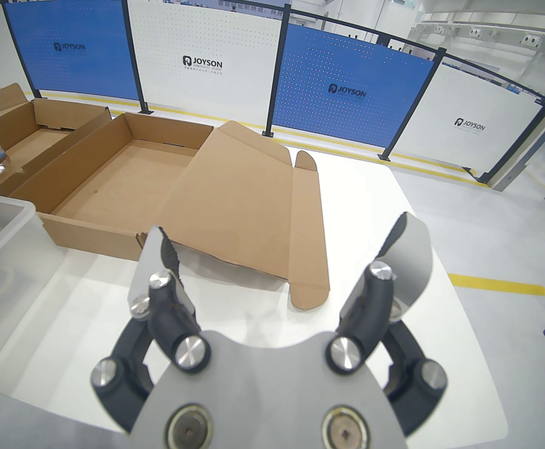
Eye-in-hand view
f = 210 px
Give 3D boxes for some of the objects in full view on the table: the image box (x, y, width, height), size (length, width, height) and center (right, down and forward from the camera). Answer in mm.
1. open cardboard box: [12, 114, 317, 195]; [521, 362, 67]; [-151, -87, 376] mm

